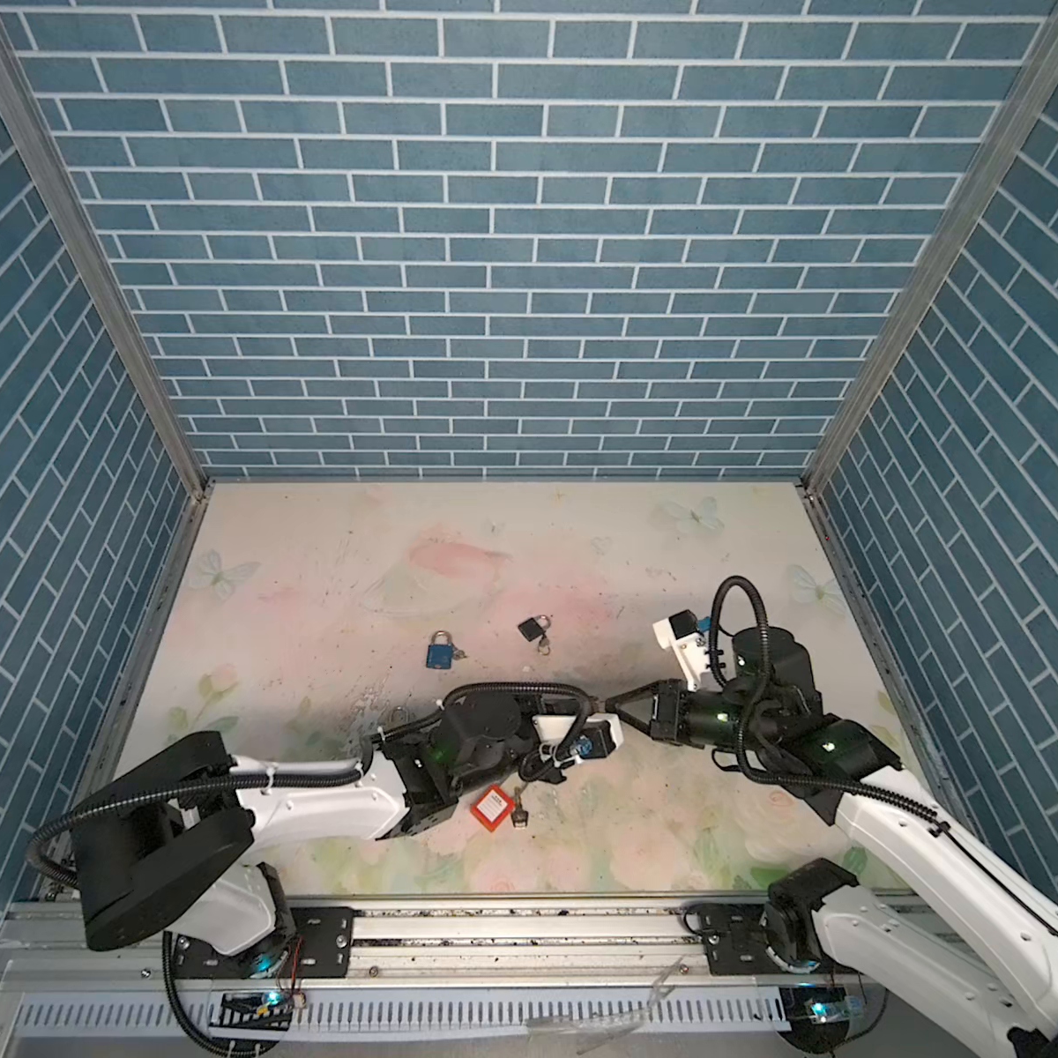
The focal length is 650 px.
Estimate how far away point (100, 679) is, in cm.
96.8
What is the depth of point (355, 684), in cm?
96.8
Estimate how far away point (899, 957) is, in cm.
56.0
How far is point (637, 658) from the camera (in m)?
0.99
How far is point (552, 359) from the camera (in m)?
1.06
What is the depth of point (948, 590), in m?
0.93
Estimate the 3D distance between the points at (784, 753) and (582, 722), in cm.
18.4
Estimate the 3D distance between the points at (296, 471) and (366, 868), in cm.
74.0
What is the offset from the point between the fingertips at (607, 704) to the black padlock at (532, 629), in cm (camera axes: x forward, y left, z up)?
25.9, 6.9, 5.3
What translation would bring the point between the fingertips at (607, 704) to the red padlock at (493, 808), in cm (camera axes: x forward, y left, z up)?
7.5, 13.4, -15.2
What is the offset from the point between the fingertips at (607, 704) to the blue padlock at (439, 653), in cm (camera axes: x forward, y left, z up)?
22.8, 21.3, 2.0
